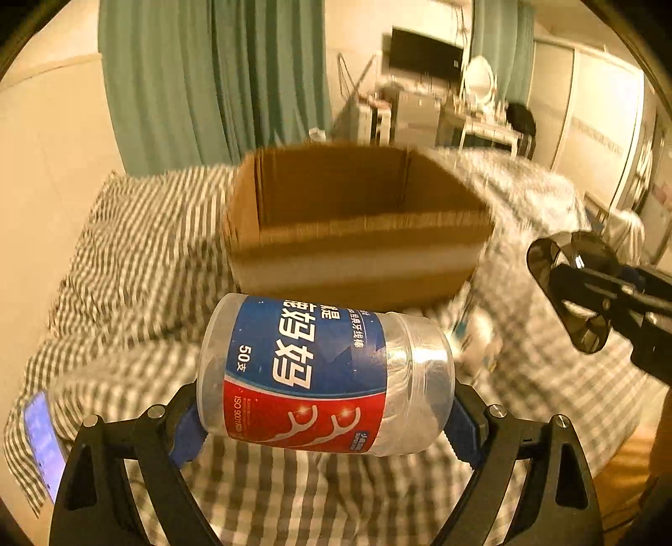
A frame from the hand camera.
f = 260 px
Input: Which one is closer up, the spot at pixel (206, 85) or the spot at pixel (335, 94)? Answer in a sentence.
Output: Of the spot at pixel (206, 85) and the spot at pixel (335, 94), the shallower in depth is the spot at pixel (206, 85).
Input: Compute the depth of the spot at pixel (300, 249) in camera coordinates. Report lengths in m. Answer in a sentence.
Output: From the lens, the spot at pixel (300, 249) is about 0.21 m away.
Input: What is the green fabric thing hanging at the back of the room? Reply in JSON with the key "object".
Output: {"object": "curtain"}
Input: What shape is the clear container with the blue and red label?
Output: A cylinder lying on its side
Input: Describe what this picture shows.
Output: A gripper holds a clear plastic jar with a blue and red label above a bed with checkered bedding, where an open cardboard box sits, while another gripper on the right holds a dark object.
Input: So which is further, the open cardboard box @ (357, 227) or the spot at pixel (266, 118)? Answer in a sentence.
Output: For the open cardboard box @ (357, 227) versus the spot at pixel (266, 118), the deeper object is the spot at pixel (266, 118).
